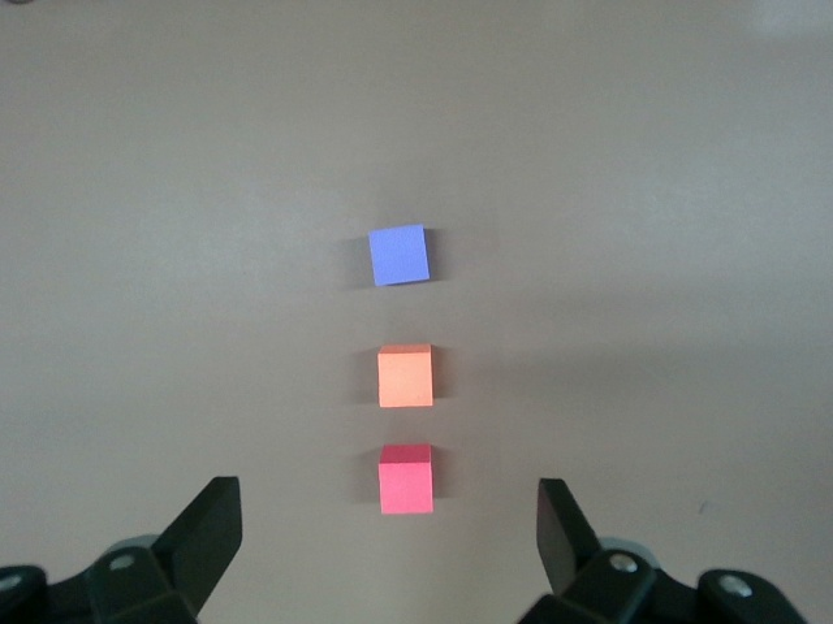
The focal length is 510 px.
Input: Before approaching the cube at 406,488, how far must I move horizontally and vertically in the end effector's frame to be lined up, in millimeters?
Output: You'd move 7 millimeters left and 174 millimeters down.
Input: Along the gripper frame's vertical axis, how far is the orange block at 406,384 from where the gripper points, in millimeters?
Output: Go 48 millimeters down.
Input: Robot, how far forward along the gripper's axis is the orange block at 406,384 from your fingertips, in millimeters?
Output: 402 millimeters.
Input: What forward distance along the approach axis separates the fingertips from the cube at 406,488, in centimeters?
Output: The cube at 406,488 is 41.1 centimeters ahead.
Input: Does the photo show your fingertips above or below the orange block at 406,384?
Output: In the photo, the fingertips are below the orange block at 406,384.
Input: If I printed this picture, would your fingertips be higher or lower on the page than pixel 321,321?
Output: The fingertips are lower in the picture.
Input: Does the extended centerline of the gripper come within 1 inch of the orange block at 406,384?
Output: No
